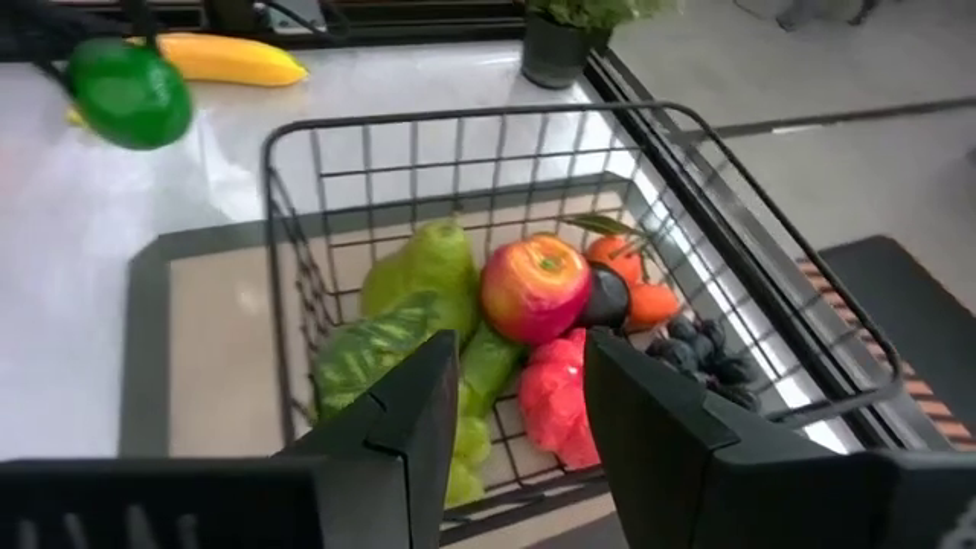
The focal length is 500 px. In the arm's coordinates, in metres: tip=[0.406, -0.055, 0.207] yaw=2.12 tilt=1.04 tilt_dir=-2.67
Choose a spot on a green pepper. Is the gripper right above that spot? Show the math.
Green pepper: at (130, 92)
Going straight down, the gripper lands at: (457, 540)
Gap right in the image ≈ -0.227 m
Gap up in the image ≈ 0.231 m
Image right, in the arm's axes = (cos(yaw), sin(yaw)) = (cos(2.12), sin(2.12)) = (-0.522, 0.853)
Image up, in the arm's axes = (-sin(yaw), cos(yaw)) = (-0.853, -0.522)
Move = gap right × image right + gap up × image up = -0.227 × (-0.522, 0.853) + 0.231 × (-0.853, -0.522) = (-0.079, -0.314) m
Target = tip + move = (0.406, -0.055) + (-0.079, -0.314) = (0.327, -0.369) m
Distance to move = √((-0.079)² + (-0.314)²) = 0.324 m
Lined up (within 0.02 m)? 0.324 ≥ 0.02, so no
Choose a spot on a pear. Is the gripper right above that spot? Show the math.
Pear: at (432, 266)
Going straight down, the gripper lands at: (457, 540)
Gap right in the image ≈ -0.026 m
Gap up in the image ≈ 0.121 m
Image right, in the arm's axes = (cos(yaw), sin(yaw)) = (cos(2.12), sin(2.12)) = (-0.522, 0.853)
Image up, in the arm's axes = (-sin(yaw), cos(yaw)) = (-0.853, -0.522)
Move = gap right × image right + gap up × image up = -0.026 × (-0.522, 0.853) + 0.121 × (-0.853, -0.522) = (-0.090, -0.085) m
Target = tip + move = (0.406, -0.055) + (-0.090, -0.085) = (0.316, -0.140) m
Distance to move = √((-0.090)² + (-0.085)²) = 0.124 m
Lined up (within 0.02 m)? 0.124 ≥ 0.02, so no
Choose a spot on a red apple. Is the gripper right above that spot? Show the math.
Red apple: at (537, 272)
Going straight down, the gripper lands at: (457, 540)
Gap right in the image ≈ 0.032 m
Gap up in the image ≈ 0.118 m
Image right, in the arm's axes = (cos(yaw), sin(yaw)) = (cos(2.12), sin(2.12)) = (-0.522, 0.853)
Image up, in the arm's axes = (-sin(yaw), cos(yaw)) = (-0.853, -0.522)
Move = gap right × image right + gap up × image up = 0.032 × (-0.522, 0.853) + 0.118 × (-0.853, -0.522) = (-0.117, -0.034) m
Target = tip + move = (0.406, -0.055) + (-0.117, -0.034) = (0.289, -0.089) m
Distance to move = √((-0.117)² + (-0.034)²) = 0.122 m
Lined up (within 0.02 m)? 0.122 ≥ 0.02, so no
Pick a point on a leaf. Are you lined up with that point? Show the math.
Leaf: at (604, 226)
Going straight down, the gripper lands at: (457, 540)
Gap right in the image ≈ 0.097 m
Gap up in the image ≈ 0.201 m
Image right, in the arm's axes = (cos(yaw), sin(yaw)) = (cos(2.12), sin(2.12)) = (-0.522, 0.853)
Image up, in the arm's axes = (-sin(yaw), cos(yaw)) = (-0.853, -0.522)
Move = gap right × image right + gap up × image up = 0.097 × (-0.522, 0.853) + 0.201 × (-0.853, -0.522) = (-0.222, -0.022) m
Target = tip + move = (0.406, -0.055) + (-0.222, -0.022) = (0.184, -0.077) m
Distance to move = √((-0.222)² + (-0.022)²) = 0.223 m
Lined up (within 0.02 m)? 0.223 ≥ 0.02, so no
